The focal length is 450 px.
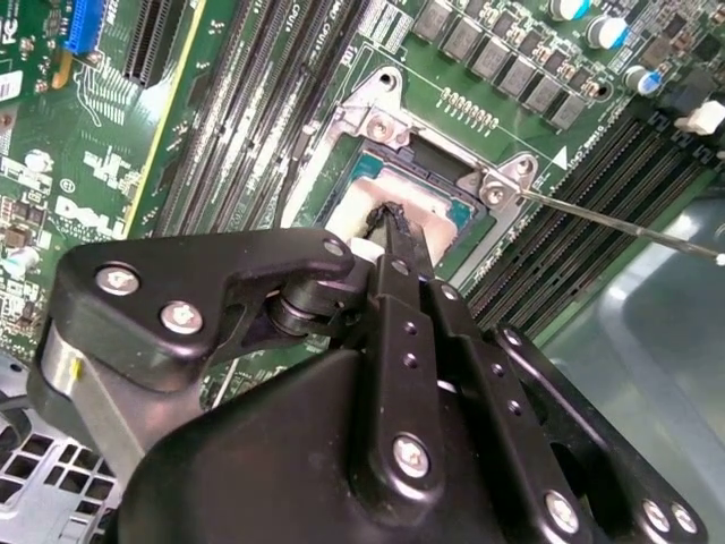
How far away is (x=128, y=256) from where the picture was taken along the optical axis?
0.078 metres

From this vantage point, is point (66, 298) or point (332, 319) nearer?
point (66, 298)

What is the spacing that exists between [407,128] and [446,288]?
0.054m

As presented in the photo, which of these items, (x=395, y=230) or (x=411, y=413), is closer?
(x=411, y=413)

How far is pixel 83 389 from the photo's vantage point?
0.073 metres

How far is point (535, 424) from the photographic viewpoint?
0.085 m

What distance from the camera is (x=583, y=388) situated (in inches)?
6.93

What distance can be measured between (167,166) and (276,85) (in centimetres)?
4.3

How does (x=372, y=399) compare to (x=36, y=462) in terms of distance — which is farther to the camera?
(x=36, y=462)

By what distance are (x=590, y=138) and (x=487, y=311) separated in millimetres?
77

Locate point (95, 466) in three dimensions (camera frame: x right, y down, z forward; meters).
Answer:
(-0.149, 0.111, 0.249)

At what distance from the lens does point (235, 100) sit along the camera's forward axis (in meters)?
0.145

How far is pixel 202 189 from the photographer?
16.1 cm

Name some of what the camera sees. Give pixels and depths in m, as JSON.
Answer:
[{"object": "cpu", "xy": [428, 202], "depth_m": 0.158}]

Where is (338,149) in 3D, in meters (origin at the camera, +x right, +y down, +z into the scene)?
(-0.008, -0.041, 0.154)

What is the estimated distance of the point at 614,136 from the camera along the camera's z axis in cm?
14.7

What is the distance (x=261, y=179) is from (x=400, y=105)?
0.179ft

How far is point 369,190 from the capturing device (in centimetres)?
15.5
